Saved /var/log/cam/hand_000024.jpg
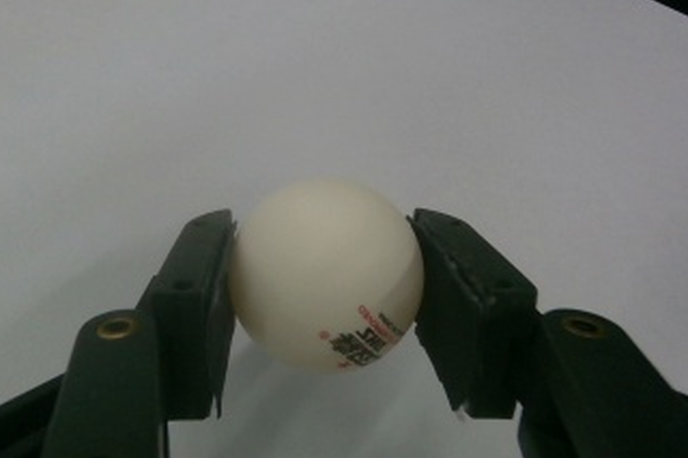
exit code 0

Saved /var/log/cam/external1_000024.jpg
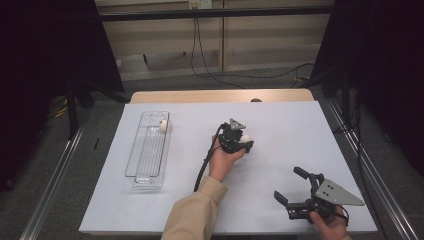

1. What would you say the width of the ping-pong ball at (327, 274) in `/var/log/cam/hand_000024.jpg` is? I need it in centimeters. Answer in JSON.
{"answer_cm": 3.2}
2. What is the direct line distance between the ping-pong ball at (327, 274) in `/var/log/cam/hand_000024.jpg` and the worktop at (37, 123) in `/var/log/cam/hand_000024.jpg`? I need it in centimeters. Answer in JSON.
{"answer_cm": 15.0}
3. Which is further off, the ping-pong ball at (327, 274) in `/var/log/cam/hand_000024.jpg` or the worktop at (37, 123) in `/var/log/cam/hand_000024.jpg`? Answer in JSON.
{"answer": "worktop"}
